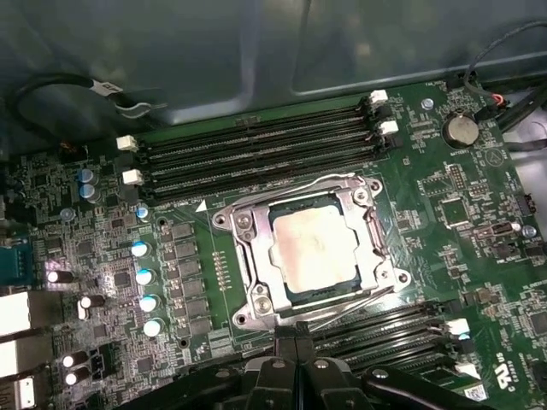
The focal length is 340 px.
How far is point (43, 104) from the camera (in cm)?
15.7
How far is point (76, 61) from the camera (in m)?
0.142
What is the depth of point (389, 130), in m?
0.194
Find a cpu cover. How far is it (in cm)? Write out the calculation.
Position in the image: (257, 257)
Opposite edges: (240, 270), (381, 232)
Apparent span = √((381 - 240)² + (270 - 232)²) = 146 px
Physical span ≈ 8.2 cm
Distance = focal length · physical span / apparent span = 340 · 8.2 / 146 = 19.1 cm
